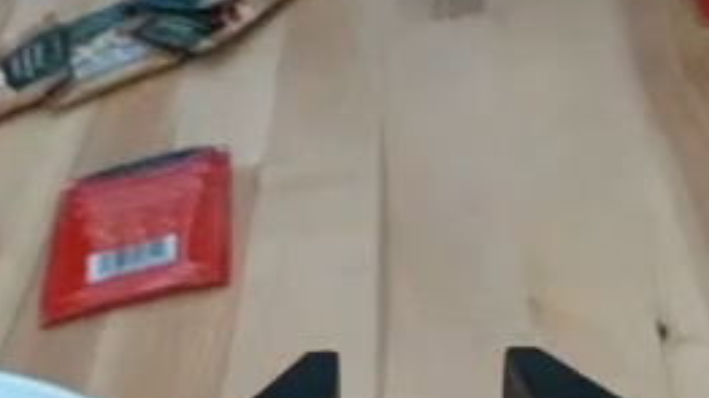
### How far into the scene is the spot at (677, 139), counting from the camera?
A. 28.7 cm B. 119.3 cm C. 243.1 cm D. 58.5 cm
A

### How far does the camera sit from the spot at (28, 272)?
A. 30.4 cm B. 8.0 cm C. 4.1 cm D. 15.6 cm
A

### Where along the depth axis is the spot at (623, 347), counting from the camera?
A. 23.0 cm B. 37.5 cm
A

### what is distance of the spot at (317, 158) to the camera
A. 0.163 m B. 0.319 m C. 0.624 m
B

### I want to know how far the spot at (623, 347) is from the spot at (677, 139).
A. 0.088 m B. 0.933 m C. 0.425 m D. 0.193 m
A

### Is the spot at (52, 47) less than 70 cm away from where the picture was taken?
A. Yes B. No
A

